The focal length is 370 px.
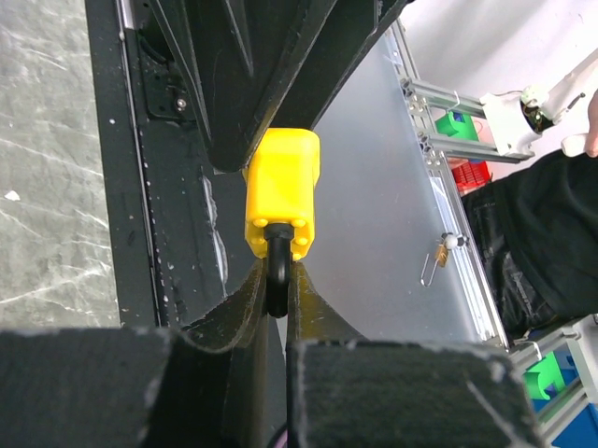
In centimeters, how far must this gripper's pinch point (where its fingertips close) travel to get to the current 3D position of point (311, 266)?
31.5

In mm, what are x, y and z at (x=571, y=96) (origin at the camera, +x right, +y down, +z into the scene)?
(573, -272, 757)

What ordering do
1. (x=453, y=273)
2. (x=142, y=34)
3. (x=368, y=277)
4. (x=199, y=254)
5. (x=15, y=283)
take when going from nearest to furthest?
1. (x=15, y=283)
2. (x=199, y=254)
3. (x=142, y=34)
4. (x=368, y=277)
5. (x=453, y=273)

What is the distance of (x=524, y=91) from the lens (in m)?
0.815

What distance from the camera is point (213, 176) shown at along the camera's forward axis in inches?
16.57

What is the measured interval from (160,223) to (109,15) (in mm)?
256

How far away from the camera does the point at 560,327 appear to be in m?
0.744

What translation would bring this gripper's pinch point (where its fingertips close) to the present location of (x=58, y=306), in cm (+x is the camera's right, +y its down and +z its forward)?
(-19.7, 5.1, 15.8)

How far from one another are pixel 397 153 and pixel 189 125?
0.372 meters

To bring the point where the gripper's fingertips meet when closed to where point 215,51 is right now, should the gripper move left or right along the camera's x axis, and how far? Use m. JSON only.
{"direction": "left", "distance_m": 0.020}

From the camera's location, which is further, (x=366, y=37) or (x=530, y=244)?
(x=530, y=244)

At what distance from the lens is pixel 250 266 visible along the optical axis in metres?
0.414

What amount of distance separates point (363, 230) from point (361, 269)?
0.060m

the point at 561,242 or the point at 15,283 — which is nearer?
the point at 15,283

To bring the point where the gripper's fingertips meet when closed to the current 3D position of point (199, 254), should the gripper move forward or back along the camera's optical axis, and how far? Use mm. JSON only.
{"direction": "forward", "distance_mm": 238}

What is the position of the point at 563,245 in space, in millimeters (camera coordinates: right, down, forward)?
(567, 40, 771)

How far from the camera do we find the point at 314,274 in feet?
1.512

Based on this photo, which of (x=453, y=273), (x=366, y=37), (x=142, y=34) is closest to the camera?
(x=366, y=37)

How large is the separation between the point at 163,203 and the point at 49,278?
0.123 m

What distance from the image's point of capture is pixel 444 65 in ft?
4.161

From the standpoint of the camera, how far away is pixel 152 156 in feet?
1.284

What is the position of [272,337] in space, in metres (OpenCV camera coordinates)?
(-0.006, 0.024, 0.080)

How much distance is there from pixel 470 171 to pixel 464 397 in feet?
5.680

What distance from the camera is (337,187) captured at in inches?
20.91

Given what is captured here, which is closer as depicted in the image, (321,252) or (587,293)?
(321,252)

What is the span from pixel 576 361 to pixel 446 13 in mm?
938

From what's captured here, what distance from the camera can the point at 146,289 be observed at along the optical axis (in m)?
0.352
